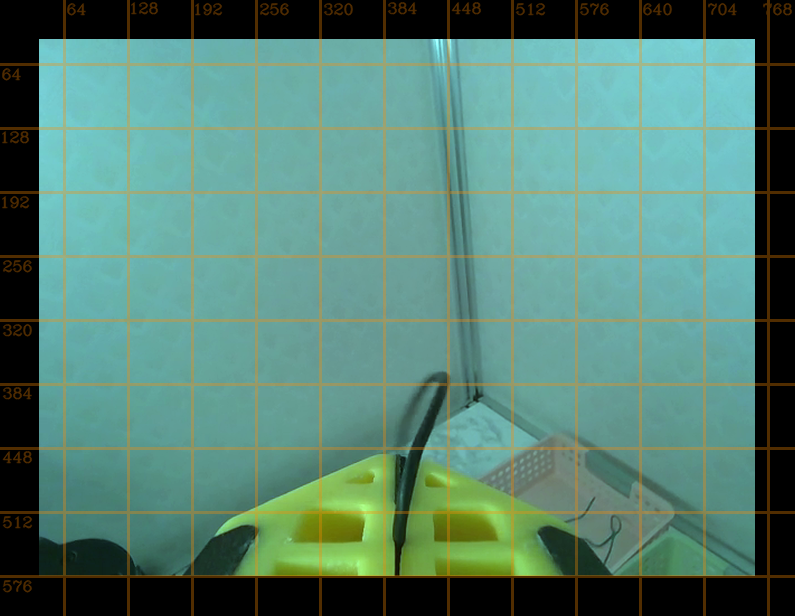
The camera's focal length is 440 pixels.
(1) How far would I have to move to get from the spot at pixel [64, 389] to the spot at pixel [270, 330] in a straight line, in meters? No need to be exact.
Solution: approx. 0.29 m
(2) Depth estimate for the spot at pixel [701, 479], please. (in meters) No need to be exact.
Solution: approx. 0.62 m
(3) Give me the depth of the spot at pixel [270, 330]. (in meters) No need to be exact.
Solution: approx. 0.73 m
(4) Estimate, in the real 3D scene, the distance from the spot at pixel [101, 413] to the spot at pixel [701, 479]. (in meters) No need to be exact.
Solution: approx. 0.86 m
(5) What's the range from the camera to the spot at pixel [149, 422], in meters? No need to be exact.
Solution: approx. 0.66 m
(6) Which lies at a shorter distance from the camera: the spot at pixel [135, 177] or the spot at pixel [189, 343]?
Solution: the spot at pixel [135, 177]
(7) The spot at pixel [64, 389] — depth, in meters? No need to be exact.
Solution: approx. 0.59 m
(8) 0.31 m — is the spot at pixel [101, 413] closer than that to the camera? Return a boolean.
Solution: false
